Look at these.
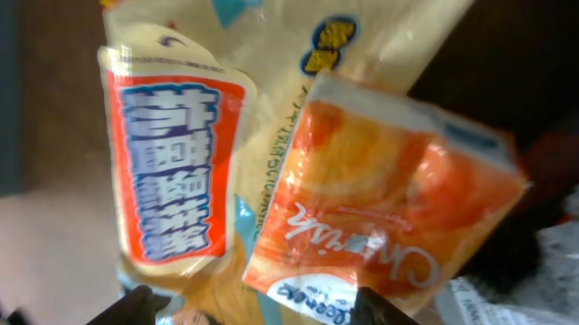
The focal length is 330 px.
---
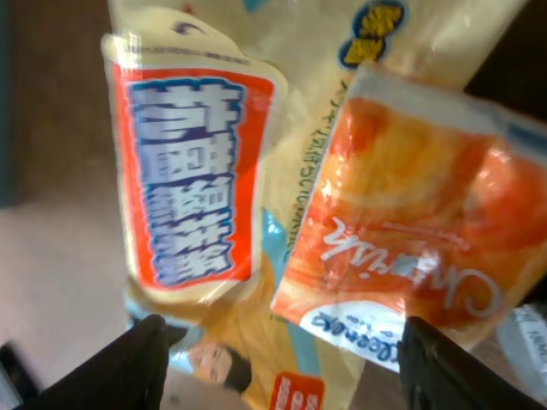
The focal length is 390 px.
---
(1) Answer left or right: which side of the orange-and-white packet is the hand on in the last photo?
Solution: left
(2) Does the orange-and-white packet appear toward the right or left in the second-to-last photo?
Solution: right
